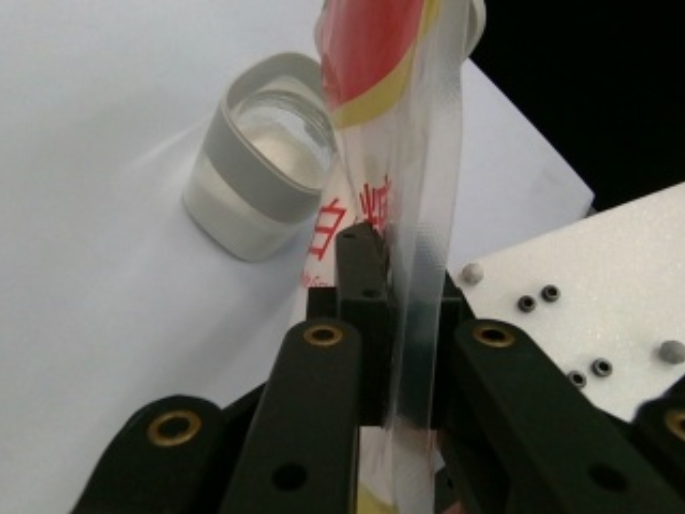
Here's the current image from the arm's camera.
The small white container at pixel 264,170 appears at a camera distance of 0.21 m.
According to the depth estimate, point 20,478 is 0.21 m from the camera.
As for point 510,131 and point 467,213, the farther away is point 510,131.
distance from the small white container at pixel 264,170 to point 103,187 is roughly 0.12 m
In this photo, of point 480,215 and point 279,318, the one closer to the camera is point 279,318.
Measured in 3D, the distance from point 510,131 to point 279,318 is 0.33 m.
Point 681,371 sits 0.11 m from the camera.
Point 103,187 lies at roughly 0.27 m from the camera.
